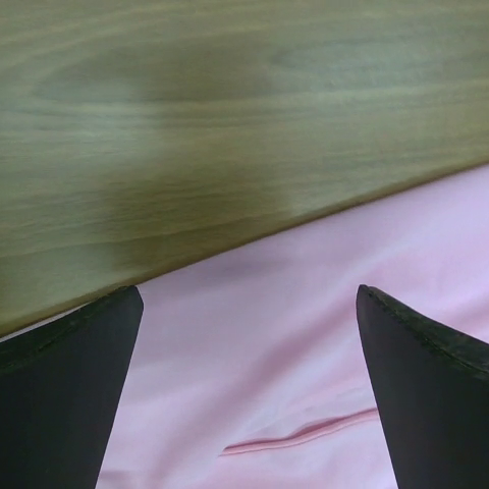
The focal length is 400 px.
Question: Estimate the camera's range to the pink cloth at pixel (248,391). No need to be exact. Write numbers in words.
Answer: twenty-two centimetres

